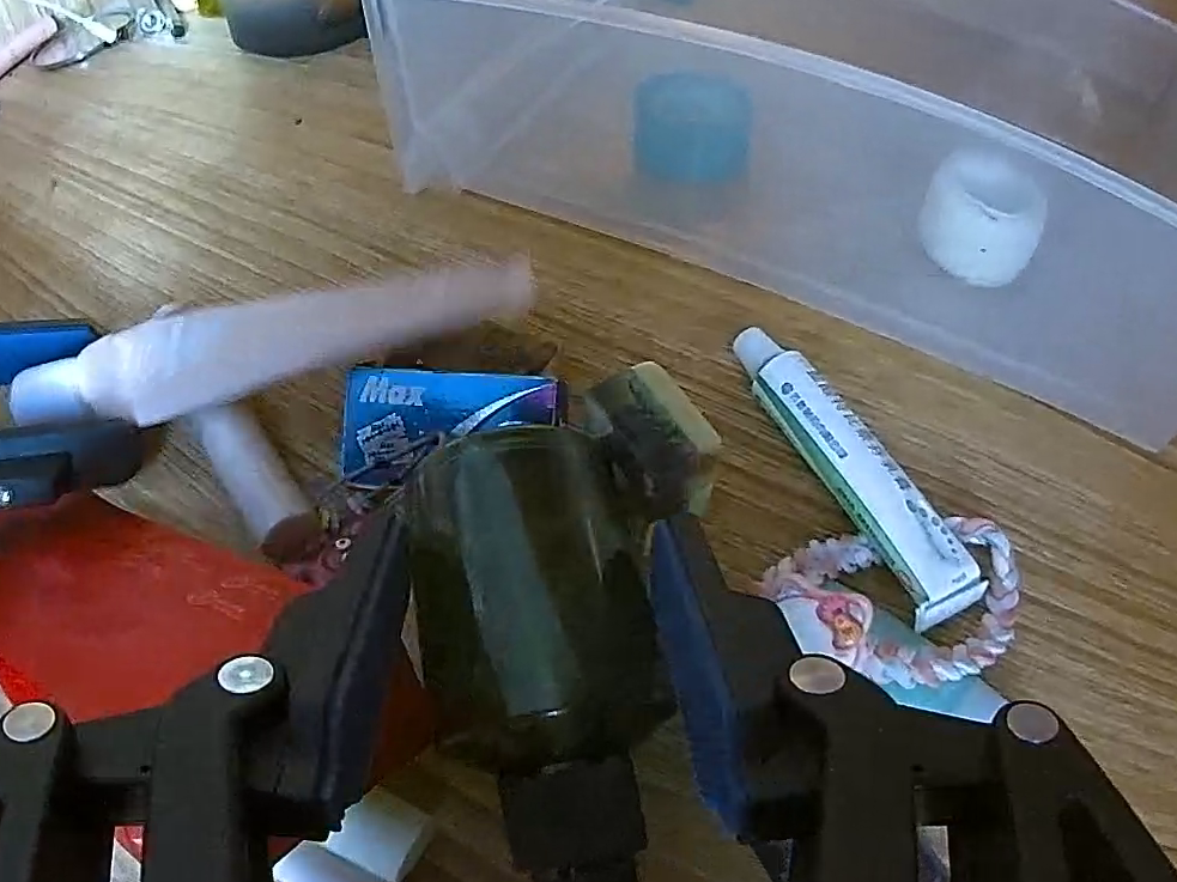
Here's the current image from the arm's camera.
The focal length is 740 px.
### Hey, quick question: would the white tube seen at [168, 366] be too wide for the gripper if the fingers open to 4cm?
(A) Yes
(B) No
B

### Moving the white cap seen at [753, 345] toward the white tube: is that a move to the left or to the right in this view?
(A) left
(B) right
A

